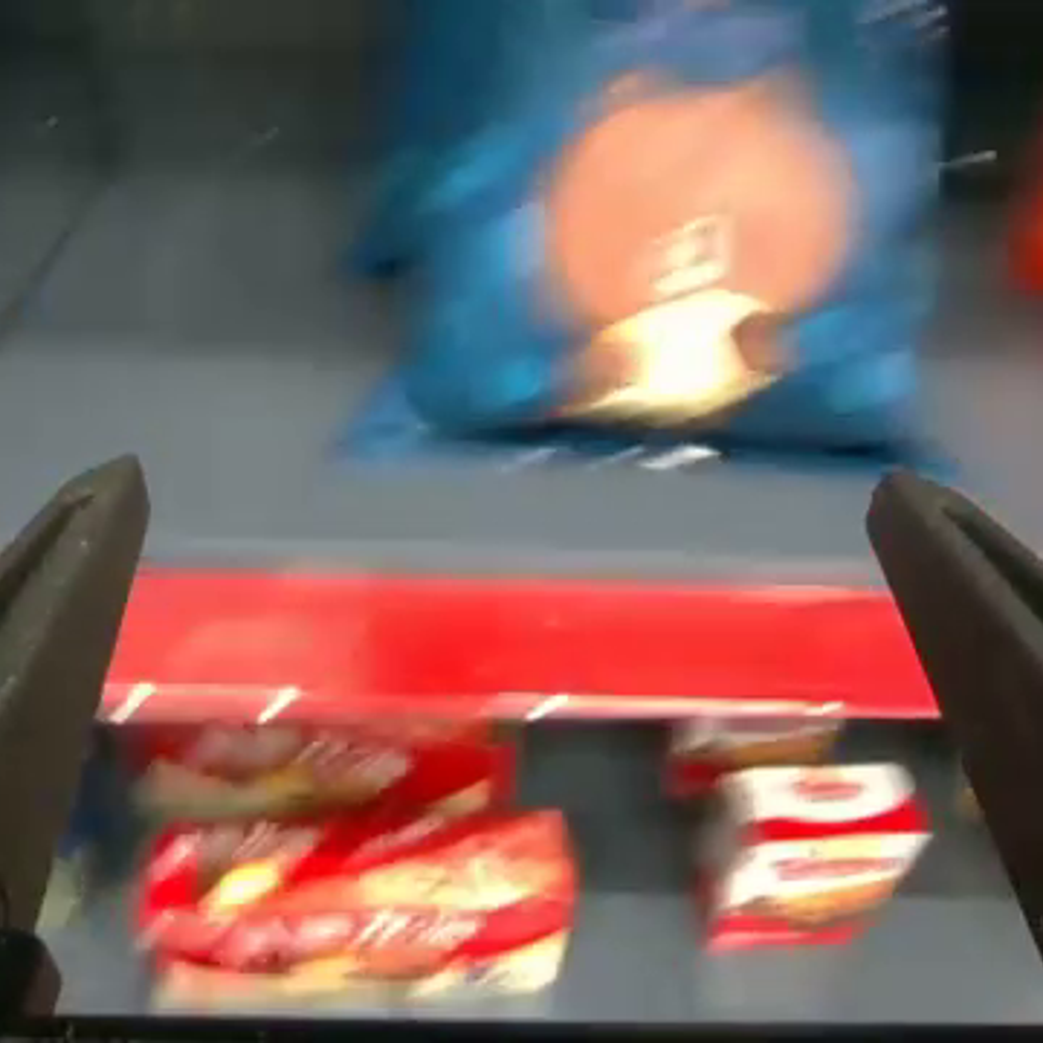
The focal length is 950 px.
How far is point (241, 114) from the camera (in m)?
0.489
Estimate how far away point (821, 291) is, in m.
0.269
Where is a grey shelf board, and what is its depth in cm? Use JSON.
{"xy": [945, 969], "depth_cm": 61.6}
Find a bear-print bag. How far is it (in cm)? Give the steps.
Location: (673, 288)
Edge pixels: (426, 208), (927, 230)
Size in pixels = sqrt((927 - 426)^2 + (230 - 208)^2) = 501 px
Physical size ≈ 14.6 cm
Depth = focal length * physical size / size in pixels = 950 * 14.6 / 501 = 27.7 cm
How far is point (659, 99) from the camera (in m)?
0.258
